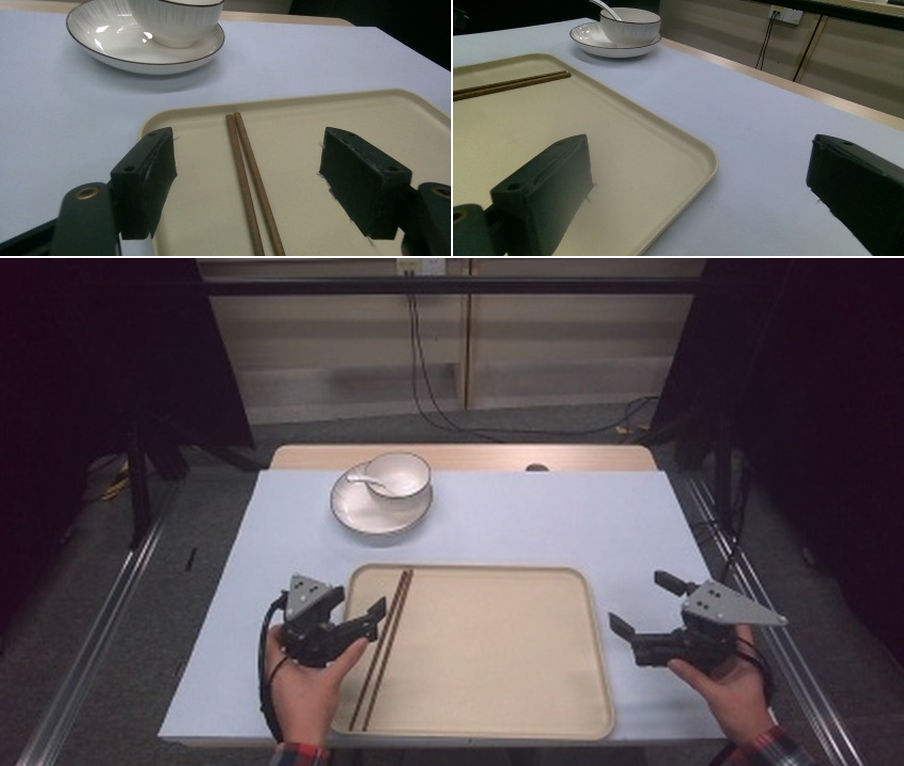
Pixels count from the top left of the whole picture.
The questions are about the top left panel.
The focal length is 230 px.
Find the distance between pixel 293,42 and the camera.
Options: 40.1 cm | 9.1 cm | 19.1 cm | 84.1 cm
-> 40.1 cm
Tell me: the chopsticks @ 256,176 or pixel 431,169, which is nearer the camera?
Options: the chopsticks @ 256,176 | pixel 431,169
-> the chopsticks @ 256,176
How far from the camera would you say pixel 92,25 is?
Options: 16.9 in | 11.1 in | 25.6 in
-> 11.1 in
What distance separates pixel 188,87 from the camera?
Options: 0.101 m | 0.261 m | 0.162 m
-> 0.261 m
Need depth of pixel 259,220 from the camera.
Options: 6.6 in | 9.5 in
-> 6.6 in
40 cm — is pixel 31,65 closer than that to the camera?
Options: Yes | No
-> Yes
